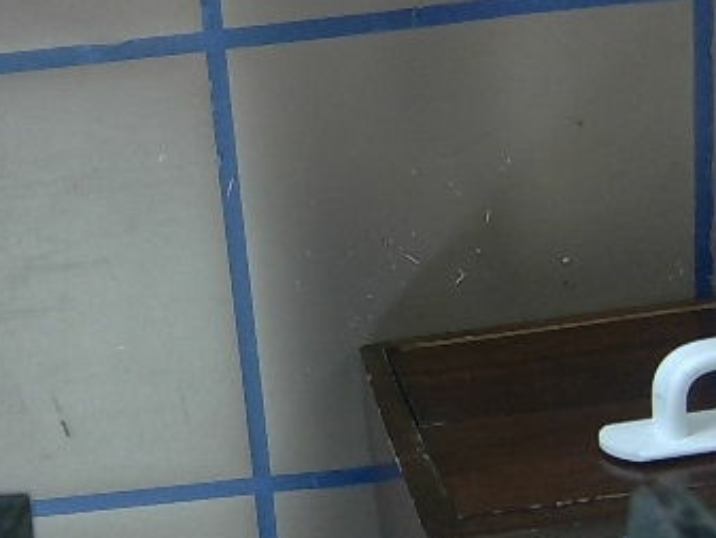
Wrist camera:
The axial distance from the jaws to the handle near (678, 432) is 18.6 centimeters.
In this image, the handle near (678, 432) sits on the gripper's right.
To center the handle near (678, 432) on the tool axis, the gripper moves 13.2 centimeters right and 6.0 centimeters down.
